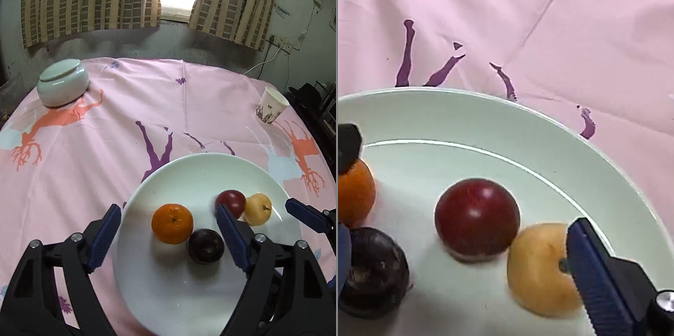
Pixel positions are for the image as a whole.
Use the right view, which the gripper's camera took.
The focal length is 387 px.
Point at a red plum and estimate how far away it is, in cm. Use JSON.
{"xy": [477, 219], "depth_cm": 16.6}
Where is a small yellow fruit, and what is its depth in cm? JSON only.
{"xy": [542, 269], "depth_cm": 15.9}
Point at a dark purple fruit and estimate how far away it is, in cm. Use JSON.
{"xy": [375, 272], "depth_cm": 15.9}
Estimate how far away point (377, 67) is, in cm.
29.2
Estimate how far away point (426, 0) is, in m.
0.358
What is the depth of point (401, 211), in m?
0.205
